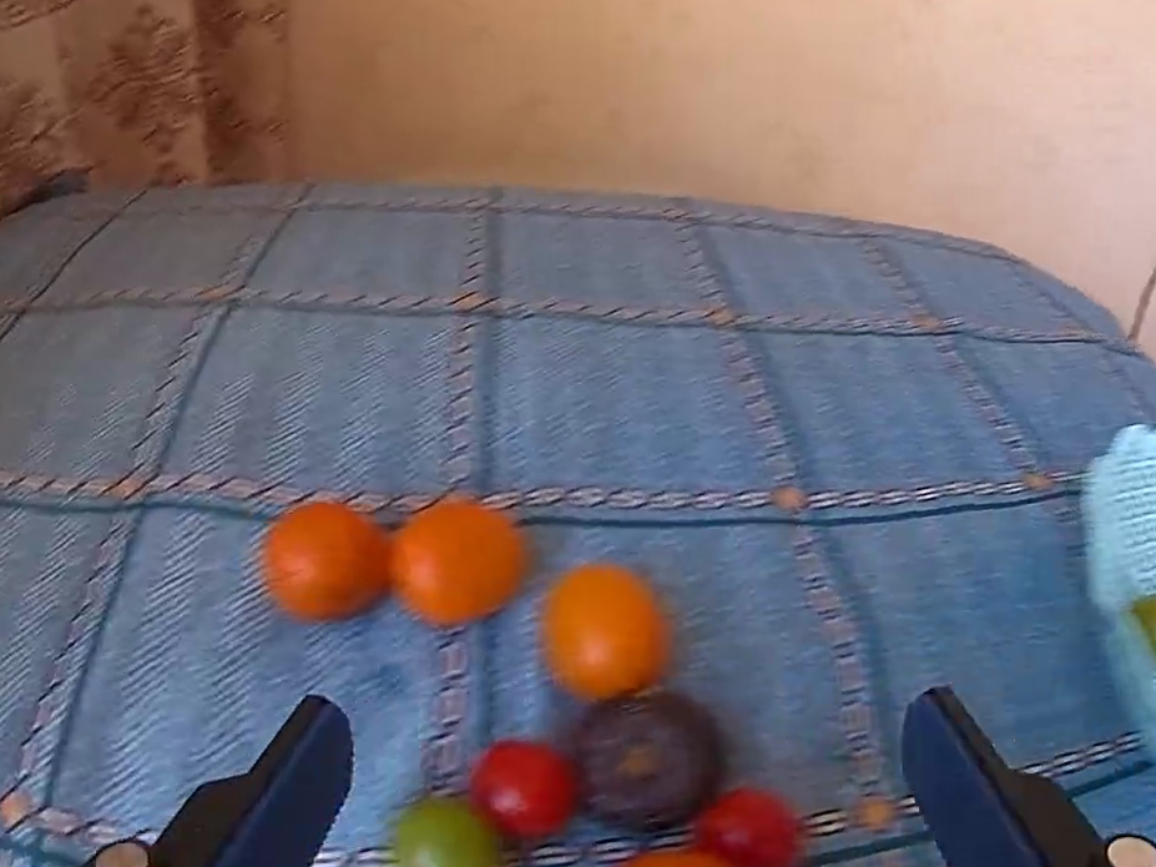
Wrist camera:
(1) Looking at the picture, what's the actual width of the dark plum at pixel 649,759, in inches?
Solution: 1.5 inches
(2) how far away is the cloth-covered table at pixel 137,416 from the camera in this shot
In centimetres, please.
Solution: 26.1 centimetres
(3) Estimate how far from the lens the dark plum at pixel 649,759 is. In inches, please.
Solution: 7.4 inches
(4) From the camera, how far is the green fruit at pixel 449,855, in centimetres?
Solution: 16.0 centimetres
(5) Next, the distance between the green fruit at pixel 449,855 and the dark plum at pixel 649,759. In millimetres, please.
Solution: 56 millimetres
